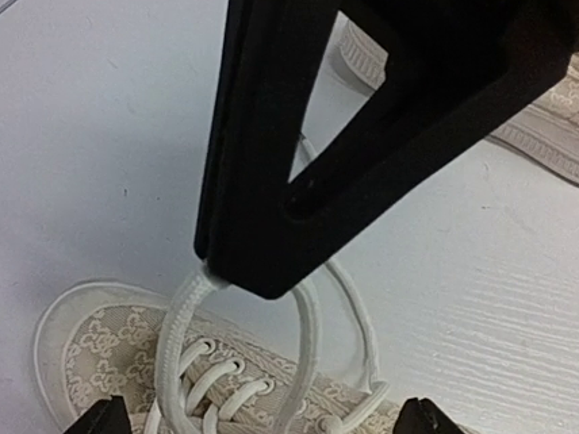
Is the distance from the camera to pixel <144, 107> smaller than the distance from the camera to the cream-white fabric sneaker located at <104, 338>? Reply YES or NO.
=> NO.
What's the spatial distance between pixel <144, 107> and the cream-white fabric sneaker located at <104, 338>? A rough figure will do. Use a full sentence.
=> The segment joining pixel <144, 107> and the cream-white fabric sneaker located at <104, 338> has a length of 21 cm.
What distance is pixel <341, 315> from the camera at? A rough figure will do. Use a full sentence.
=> The camera sees pixel <341, 315> at a depth of 25 cm.
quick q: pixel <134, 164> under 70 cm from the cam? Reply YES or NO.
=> YES.
